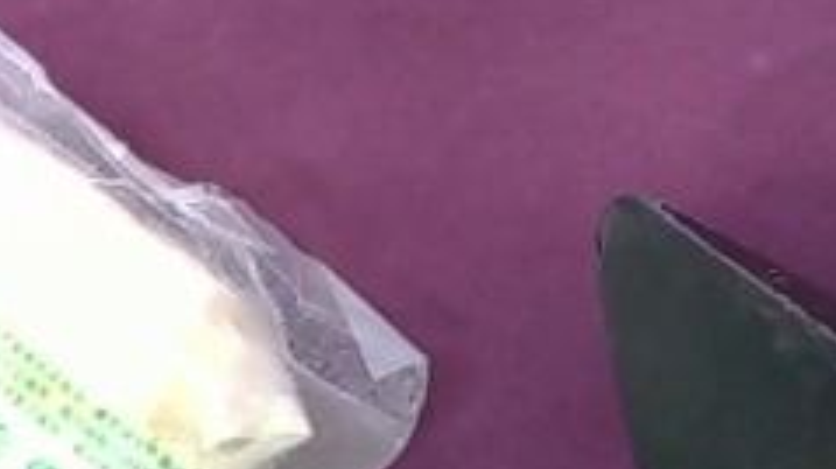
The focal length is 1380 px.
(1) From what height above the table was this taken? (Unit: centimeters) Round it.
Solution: 18
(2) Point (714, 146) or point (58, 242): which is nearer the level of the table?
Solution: point (714, 146)
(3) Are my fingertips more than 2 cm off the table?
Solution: yep
